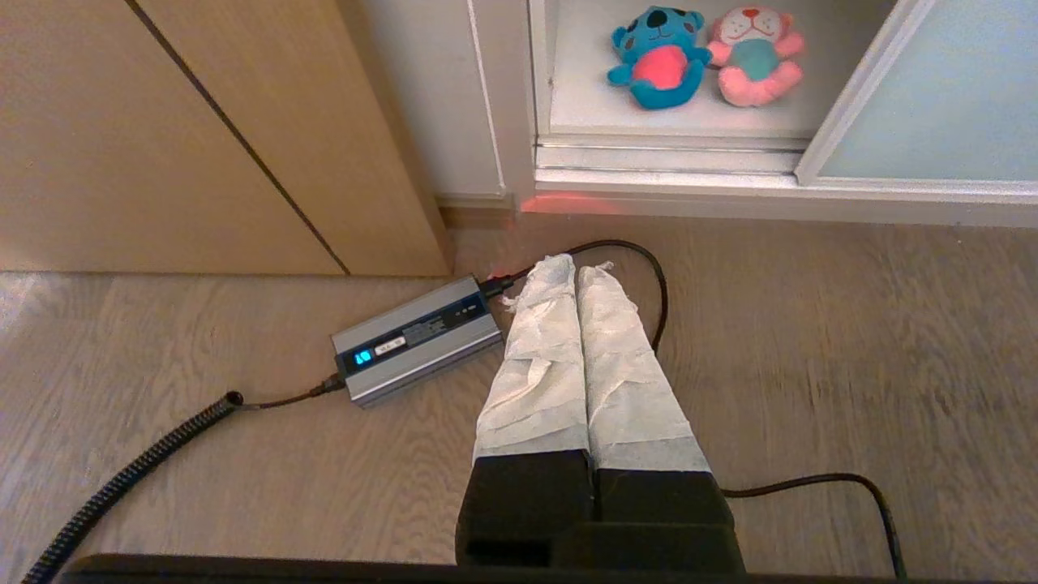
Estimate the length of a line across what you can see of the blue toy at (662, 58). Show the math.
True span ≈ 14.4 cm
Endpoints: (618, 53), (707, 64)
Span in the image = √((707 − 618)² + (64 − 53)²) = 90 px
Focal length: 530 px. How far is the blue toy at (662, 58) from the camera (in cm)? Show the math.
Depth = focal length × true span / span in the image = 530 × 14.4 / 90 = 84.8 cm
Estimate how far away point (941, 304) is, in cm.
76.6
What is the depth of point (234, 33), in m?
0.42
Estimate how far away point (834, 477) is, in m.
0.66
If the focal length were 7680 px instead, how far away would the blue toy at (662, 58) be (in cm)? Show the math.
Depth = focal length × true span / span in the image = 7680 × 14.4 / 90 = 1228.8 cm
